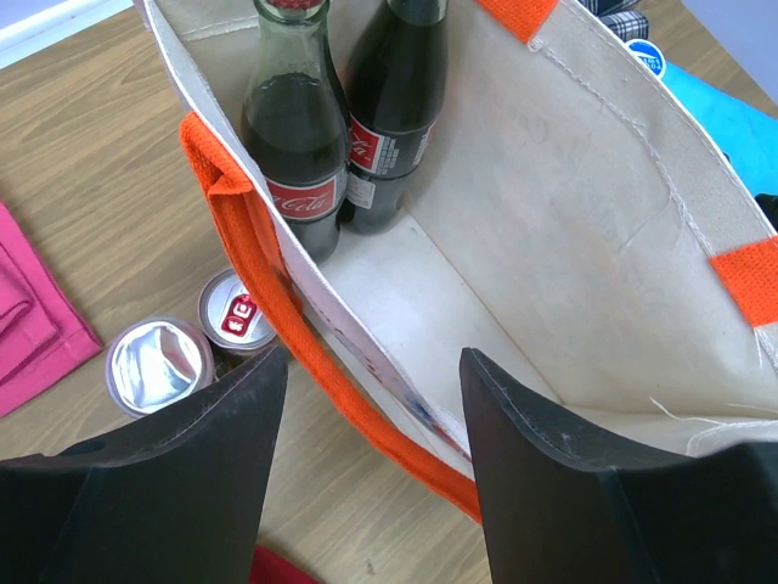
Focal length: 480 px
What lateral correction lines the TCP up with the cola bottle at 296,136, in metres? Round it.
left 0.04 metres
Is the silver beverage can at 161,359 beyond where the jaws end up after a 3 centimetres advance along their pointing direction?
yes
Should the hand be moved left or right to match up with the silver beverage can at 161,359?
left
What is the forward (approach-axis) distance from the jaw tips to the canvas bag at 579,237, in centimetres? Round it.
~14 centimetres
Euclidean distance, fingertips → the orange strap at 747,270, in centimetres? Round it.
~19 centimetres
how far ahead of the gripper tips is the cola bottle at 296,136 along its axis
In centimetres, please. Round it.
~13 centimetres
